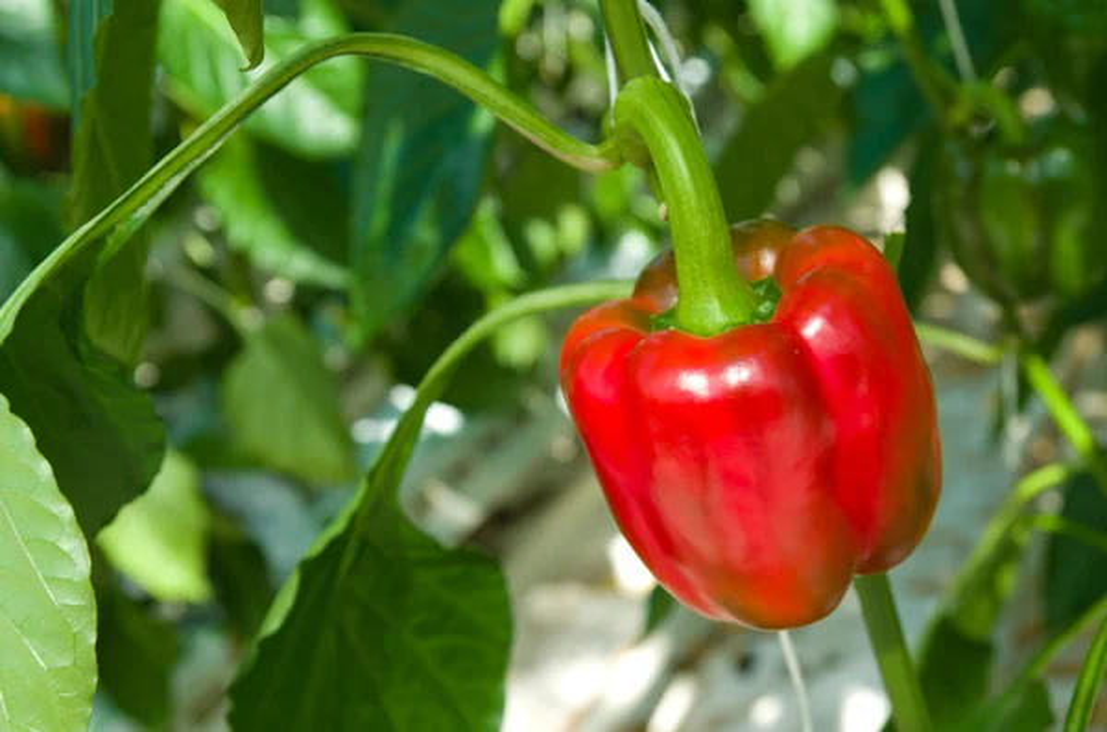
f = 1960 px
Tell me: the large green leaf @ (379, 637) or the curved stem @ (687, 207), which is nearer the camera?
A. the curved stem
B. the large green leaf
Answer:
A.
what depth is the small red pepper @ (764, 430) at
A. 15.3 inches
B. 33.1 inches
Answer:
A.
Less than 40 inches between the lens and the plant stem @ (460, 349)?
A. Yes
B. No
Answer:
A.
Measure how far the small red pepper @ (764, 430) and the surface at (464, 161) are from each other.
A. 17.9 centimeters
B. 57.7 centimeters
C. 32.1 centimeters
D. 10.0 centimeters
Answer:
A.
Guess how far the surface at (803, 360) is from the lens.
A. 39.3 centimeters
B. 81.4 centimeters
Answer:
A.
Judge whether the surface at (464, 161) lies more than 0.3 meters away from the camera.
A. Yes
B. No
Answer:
A.
